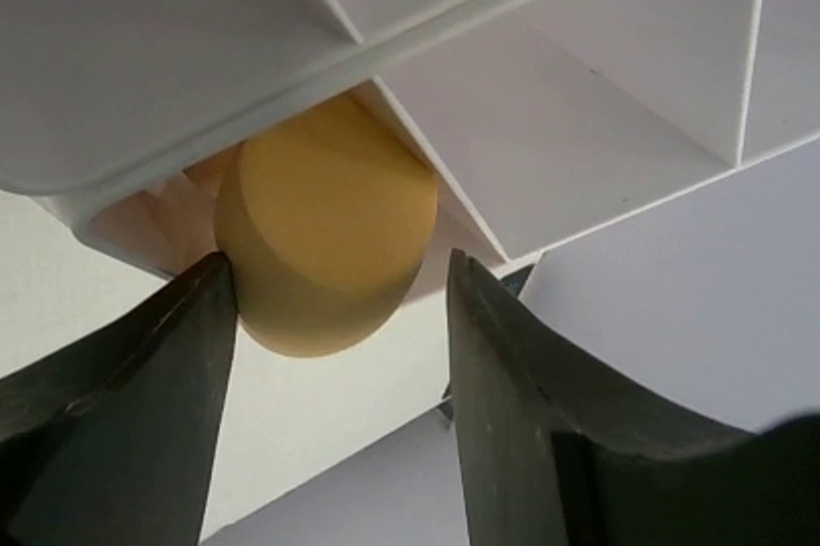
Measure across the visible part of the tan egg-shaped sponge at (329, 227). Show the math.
Actual size ≈ 3.9 cm
Endpoints: (233, 273), (434, 178)
Apparent size = √((434 - 233)² + (273 - 178)²) = 222 px
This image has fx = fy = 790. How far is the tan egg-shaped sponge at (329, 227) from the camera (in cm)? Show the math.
Distance = focal length · actual size / apparent size = 790 · 3.9 / 222 = 13.9 cm
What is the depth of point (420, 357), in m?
0.441
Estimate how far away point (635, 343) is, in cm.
43.2
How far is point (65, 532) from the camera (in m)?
0.067
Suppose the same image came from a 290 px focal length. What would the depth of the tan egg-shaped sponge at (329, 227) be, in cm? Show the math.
Distance = focal length · actual size / apparent size = 290 · 3.9 / 222 = 5.1 cm
